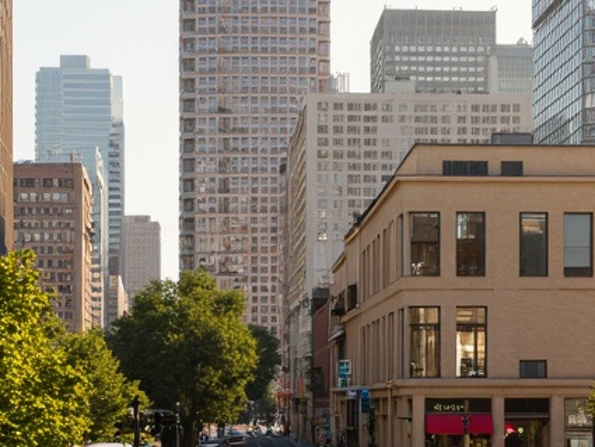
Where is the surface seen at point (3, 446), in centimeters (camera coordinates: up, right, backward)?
(-449, -593, -2607)

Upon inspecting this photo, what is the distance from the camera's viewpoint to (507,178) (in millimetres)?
68313

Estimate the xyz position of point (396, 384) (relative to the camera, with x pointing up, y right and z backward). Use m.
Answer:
(-8.74, 5.36, -70.88)

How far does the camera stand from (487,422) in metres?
67.4

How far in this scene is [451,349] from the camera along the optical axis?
67912mm

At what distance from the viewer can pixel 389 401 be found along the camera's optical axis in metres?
77.6

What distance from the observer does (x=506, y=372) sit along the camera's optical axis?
222 feet

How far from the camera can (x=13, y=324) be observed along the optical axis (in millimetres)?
26946

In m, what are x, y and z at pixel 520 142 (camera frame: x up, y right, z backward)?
(4.94, 13.51, -79.85)

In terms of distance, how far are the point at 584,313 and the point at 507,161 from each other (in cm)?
923

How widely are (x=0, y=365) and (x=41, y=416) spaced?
4.89 ft

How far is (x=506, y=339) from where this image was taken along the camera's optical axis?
223 feet

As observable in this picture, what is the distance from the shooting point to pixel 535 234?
68399 mm

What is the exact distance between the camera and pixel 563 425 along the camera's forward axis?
6718 centimetres
